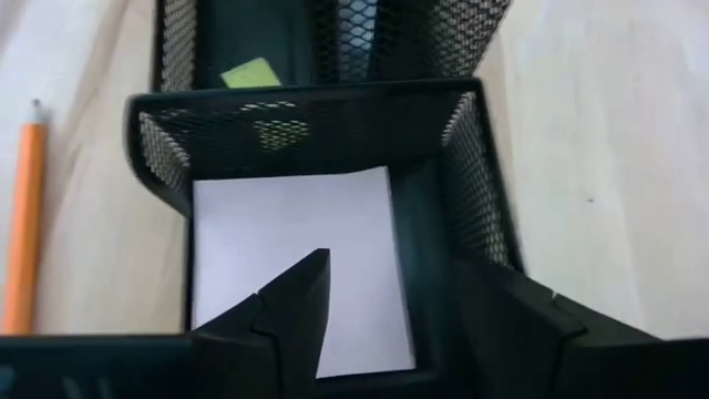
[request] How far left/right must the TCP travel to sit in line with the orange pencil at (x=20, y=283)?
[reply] The lateral shift required before the jaws line up with the orange pencil at (x=20, y=283) is 0.131 m left.
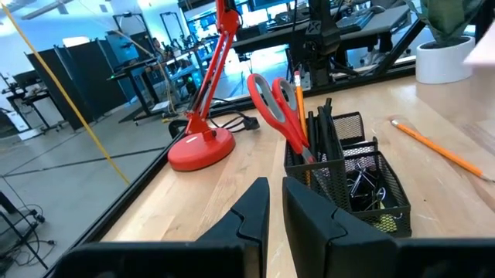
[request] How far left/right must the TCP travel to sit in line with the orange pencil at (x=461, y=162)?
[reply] The lateral shift required before the jaws line up with the orange pencil at (x=461, y=162) is 0.245 m right.
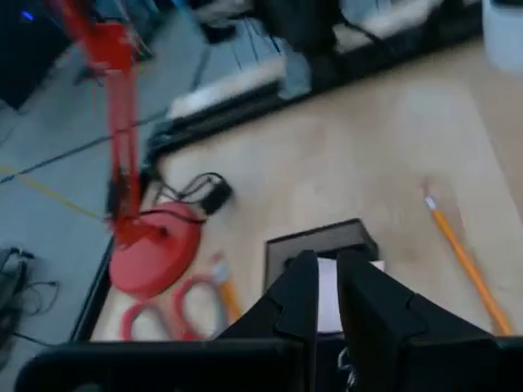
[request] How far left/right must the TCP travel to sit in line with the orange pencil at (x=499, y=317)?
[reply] The lateral shift required before the jaws line up with the orange pencil at (x=499, y=317) is 0.150 m right.
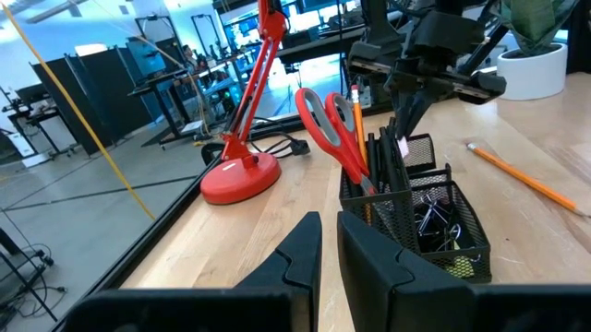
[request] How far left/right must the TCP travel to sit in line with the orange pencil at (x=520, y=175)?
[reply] The lateral shift required before the jaws line up with the orange pencil at (x=520, y=175) is 0.240 m right.
